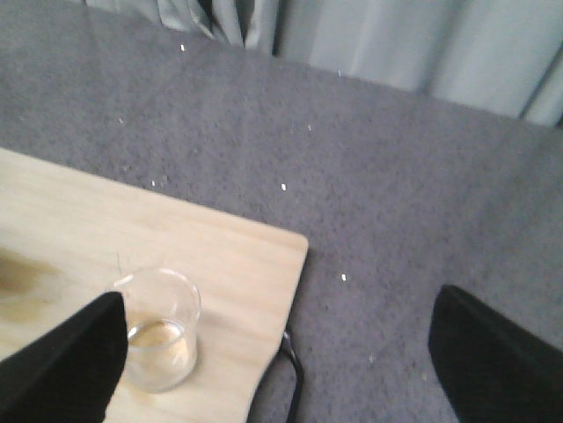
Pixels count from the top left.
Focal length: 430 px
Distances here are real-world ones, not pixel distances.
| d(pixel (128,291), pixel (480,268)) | 28.9 cm |
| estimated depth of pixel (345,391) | 28.4 cm |
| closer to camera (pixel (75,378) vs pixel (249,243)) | Pixel (75,378) |
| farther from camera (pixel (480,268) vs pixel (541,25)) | Pixel (541,25) |
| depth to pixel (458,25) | 53.6 cm |
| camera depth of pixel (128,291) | 28.4 cm |
